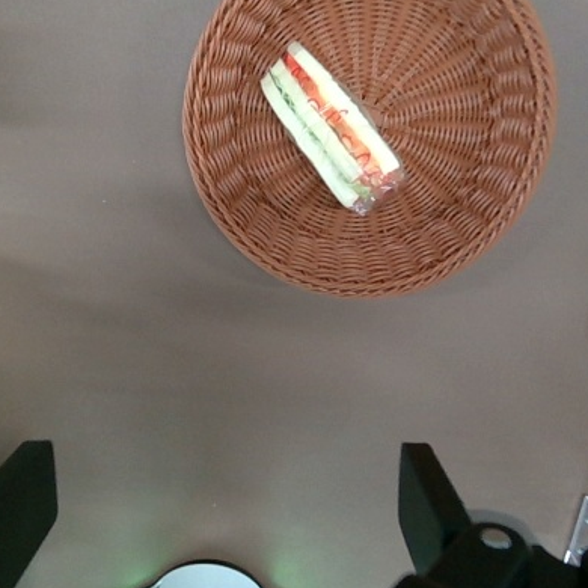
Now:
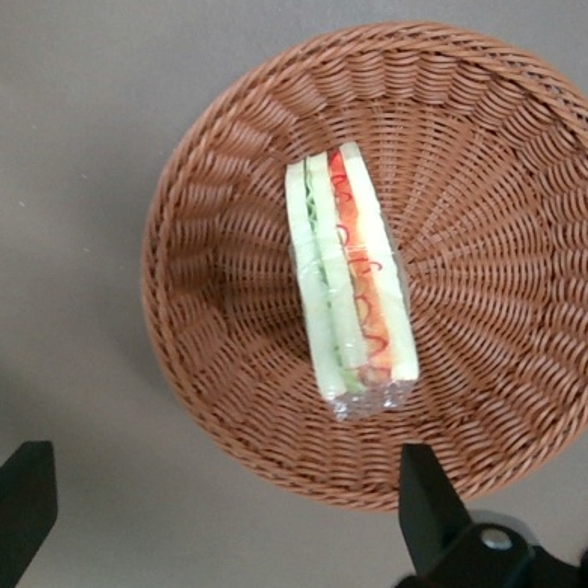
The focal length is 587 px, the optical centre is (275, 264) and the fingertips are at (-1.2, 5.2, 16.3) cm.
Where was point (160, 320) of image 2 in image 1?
[230, 225]
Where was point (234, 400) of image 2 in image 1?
[305, 256]
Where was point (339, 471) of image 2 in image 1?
[400, 268]
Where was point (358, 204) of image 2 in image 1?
[315, 79]
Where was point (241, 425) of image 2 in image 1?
[318, 269]
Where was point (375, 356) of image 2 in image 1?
[366, 165]
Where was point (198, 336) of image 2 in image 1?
[260, 226]
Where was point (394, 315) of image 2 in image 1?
[367, 135]
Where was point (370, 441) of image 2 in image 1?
[413, 240]
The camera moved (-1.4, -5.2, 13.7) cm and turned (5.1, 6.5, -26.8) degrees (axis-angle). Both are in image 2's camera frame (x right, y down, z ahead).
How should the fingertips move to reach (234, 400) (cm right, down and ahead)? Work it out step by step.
Same point in image 1: (305, 256)
Lens distortion: small
Corrected for the turn = (305, 256) rotated by (-5.1, -6.5, 26.8) degrees = (229, 306)
Parallax in y = 306 - 400 = -94 px
Pixels from centre = 306 - 264 = 42 px
Depth = (focal length * move down - pixels from centre * move ahead) / parallax = (587 * (-5.2) - 42 * 13.7) / (-94) = (-3052.4 - 575.4) / (-94) = -3627.8 / (-94) = 38.6 cm
Right of the camera = (x - centre x) * depth / focal length = (234 - 275) * 38.6 / 587 = -2.7 cm
Down from the camera = (y - centre y) * depth / focal length = (400 - 264) * 38.6 / 587 = 8.9 cm
From the fingertips = (right, down, depth) - fingertips = (-2.7, 8.9, 38.6) - (-1.2, 5.2, 16.3) = (-1.5, 3.7, 22.3) cm
Would closing now pinch that exact spot? no
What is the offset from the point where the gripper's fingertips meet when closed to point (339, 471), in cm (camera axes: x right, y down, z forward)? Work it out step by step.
Same point in image 1: (400, 268)
Lens distortion: small
Corrected for the turn = (400, 268) rotated by (-5.1, -6.5, 26.8) degrees = (308, 359)
Parallax in y = 359 - 471 = -112 px
Pixels from centre = 359 - 264 = 95 px
Depth = (focal length * move down - pixels from centre * move ahead) / parallax = (587 * (-5.2) - 95 * 13.7) / (-112) = (-3052.4 - 1301.5) / (-112) = -4353.9 / (-112) = 38.9 cm
Right of the camera = (x - centre x) * depth / focal length = (339 - 275) * 38.9 / 587 = 4.2 cm
Down from the camera = (y - centre y) * depth / focal length = (471 - 264) * 38.9 / 587 = 13.7 cm
From the fingertips = (right, down, depth) - fingertips = (4.2, 13.7, 38.9) - (-1.2, 5.2, 16.3) = (5.4, 8.5, 22.6) cm
Would closing now pinch that exact spot? no
